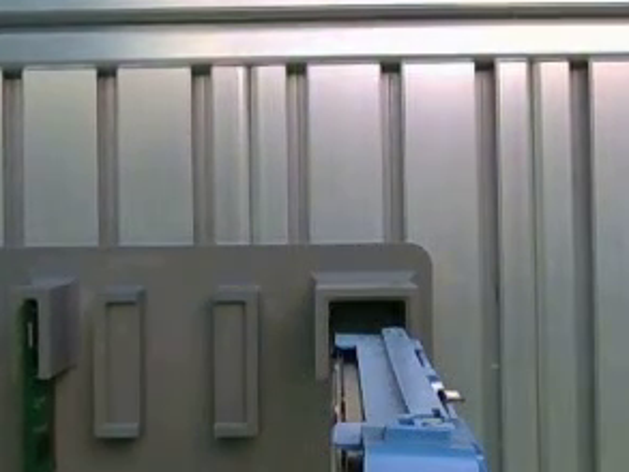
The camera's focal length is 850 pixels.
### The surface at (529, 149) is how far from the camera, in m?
0.352

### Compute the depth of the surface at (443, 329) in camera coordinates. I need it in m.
0.354

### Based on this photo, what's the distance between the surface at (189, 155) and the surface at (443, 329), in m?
0.128

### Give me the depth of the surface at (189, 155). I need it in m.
0.354

